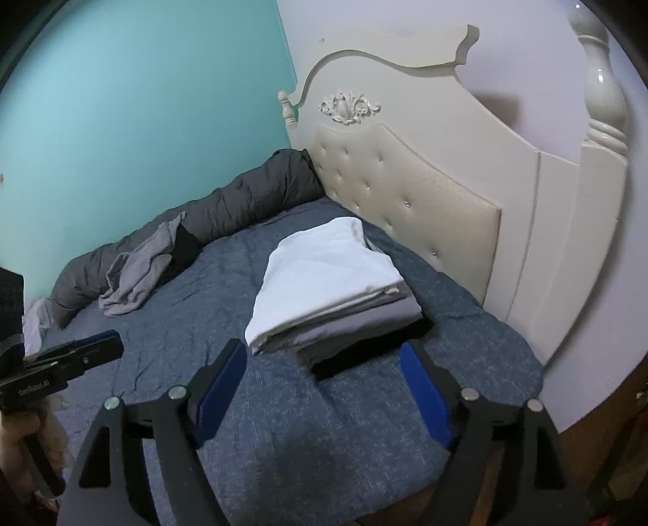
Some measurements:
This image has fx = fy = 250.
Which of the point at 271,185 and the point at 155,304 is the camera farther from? the point at 271,185
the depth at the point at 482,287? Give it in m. roughly 0.450 meters
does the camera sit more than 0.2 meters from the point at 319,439 yes
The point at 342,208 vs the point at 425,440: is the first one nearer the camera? no
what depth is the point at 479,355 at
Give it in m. roughly 0.360 meters
